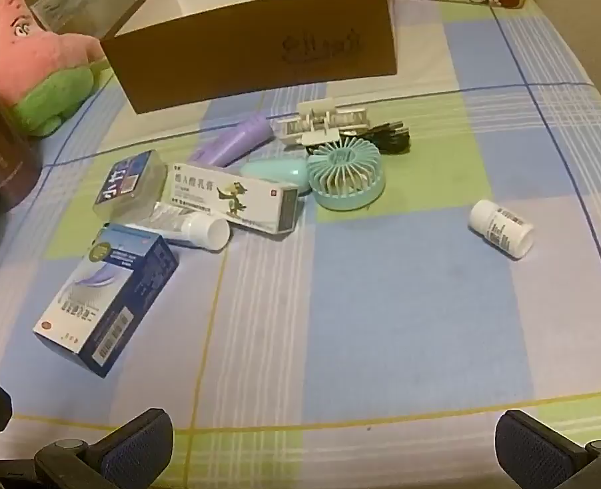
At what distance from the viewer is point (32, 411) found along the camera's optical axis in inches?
13.91

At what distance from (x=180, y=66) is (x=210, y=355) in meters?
0.37

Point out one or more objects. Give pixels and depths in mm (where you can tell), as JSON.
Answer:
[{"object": "teal mini fan", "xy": [344, 169], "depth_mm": 404}, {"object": "purple tube", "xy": [234, 140], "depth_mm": 498}, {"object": "small clear case", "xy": [129, 182]}, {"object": "white pill bottle", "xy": [501, 228], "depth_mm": 337}, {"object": "long white ointment carton", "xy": [234, 195], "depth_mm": 415}, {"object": "open brown box", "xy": [263, 51], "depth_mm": 541}]

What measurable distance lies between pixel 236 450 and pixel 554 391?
0.20 metres

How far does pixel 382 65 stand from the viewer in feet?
1.76

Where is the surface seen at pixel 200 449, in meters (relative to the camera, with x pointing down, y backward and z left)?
(0.133, -0.304, 0.067)

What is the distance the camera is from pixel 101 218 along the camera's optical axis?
462 millimetres

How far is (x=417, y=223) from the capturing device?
0.39m

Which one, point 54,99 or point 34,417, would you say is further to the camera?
point 54,99

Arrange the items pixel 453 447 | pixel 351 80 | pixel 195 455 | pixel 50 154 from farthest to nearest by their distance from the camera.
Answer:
pixel 50 154, pixel 351 80, pixel 195 455, pixel 453 447

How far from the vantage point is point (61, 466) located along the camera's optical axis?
7.5cm

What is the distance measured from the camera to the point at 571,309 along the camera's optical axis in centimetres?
30.4

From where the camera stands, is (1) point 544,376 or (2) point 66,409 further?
(2) point 66,409

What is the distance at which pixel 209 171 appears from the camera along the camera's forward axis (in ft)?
1.40

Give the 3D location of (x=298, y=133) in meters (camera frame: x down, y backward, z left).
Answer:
(-0.106, -0.472, 0.003)

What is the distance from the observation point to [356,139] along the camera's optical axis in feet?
1.40

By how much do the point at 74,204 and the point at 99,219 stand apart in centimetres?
9.7

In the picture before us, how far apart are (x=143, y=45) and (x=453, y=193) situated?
397 mm
